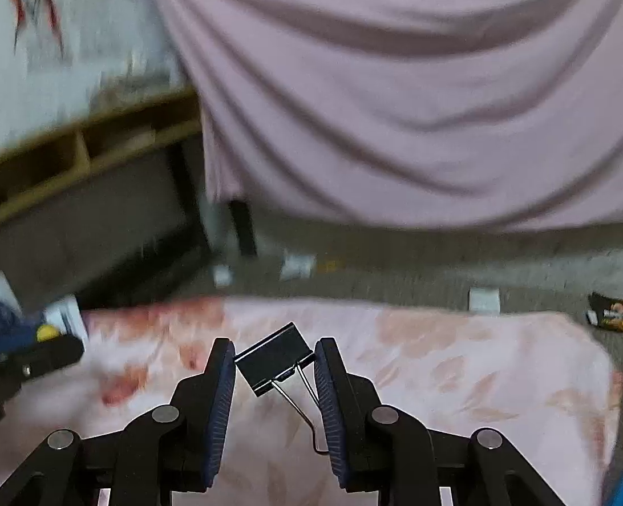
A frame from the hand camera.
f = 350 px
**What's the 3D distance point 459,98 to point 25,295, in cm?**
141.1 cm.

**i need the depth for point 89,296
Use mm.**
1057 mm.

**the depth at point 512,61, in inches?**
25.2 in.

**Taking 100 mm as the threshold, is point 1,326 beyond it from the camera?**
Yes.

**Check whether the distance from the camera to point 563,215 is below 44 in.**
Yes.

